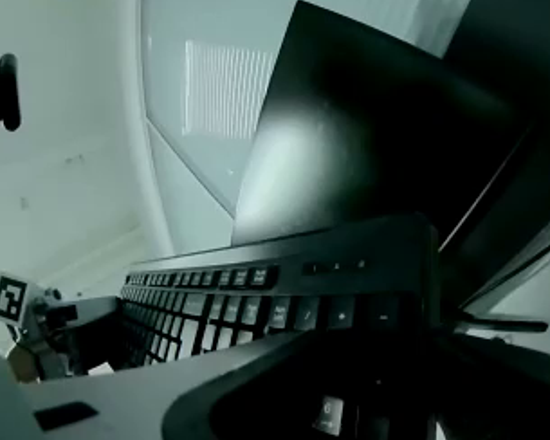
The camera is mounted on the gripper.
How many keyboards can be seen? There is one keyboard.
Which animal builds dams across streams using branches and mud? Beavers build dams across streams with branches and mud.
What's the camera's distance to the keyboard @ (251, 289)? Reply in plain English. It's roughly 14.3 cm from the lens.
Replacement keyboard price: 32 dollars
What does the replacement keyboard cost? 32 dollars
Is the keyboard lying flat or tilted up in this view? The keyboard appears tilted in this view.
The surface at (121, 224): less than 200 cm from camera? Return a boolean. False
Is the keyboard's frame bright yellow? No, it's black.
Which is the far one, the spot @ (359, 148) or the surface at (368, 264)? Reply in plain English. The spot @ (359, 148) is the more distant one.
